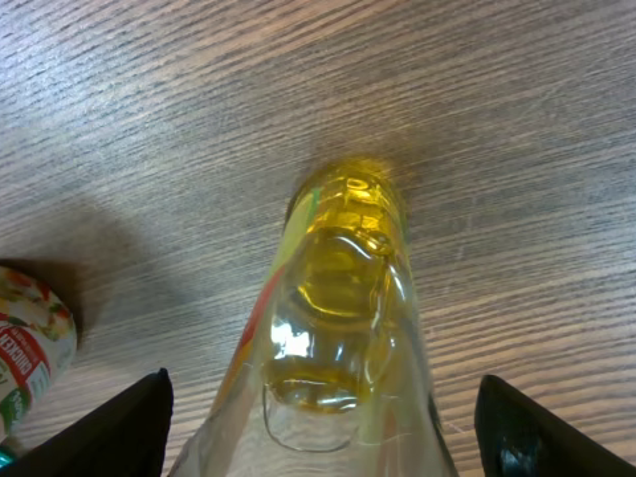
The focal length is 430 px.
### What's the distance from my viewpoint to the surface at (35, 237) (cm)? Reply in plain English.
19.3 centimeters, roughly.

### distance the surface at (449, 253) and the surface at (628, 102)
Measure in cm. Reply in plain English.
I get 8.0 centimeters.

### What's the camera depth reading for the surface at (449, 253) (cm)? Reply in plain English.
Roughly 17.4 centimeters from the viewpoint.

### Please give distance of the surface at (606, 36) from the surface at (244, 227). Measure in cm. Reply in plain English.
Approximately 14.4 centimeters.

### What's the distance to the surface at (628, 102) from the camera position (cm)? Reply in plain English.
Its depth is about 14.3 centimeters.

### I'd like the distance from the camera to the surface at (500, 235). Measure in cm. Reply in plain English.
Close to 16.9 centimeters.

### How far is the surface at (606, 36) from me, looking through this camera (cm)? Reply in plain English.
It's 13.6 centimeters away.

